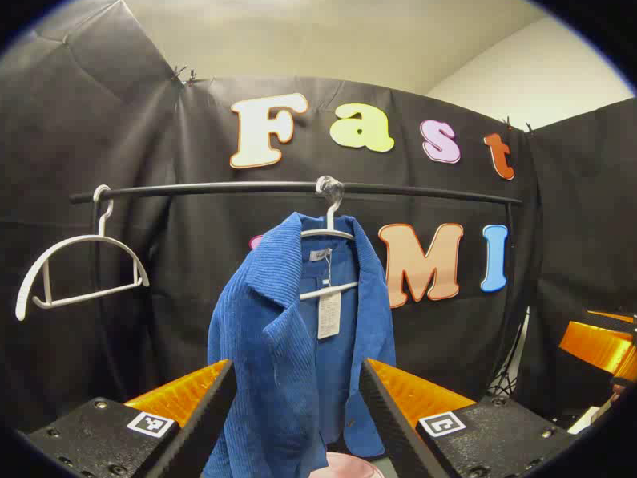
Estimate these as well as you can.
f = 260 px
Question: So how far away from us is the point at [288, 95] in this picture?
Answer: That's 775 millimetres.

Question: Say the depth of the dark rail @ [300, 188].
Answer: It's about 367 millimetres away.

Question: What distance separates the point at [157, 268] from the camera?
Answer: Depth: 652 millimetres.

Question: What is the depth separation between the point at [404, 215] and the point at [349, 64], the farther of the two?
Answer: Roughly 869 millimetres farther from the camera.

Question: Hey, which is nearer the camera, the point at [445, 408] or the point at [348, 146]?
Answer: The point at [445, 408] is nearer.

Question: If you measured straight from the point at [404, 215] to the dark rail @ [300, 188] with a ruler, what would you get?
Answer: About 521 millimetres, straight-line.

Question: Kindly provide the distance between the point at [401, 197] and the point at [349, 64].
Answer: The distance is about 1730 millimetres.

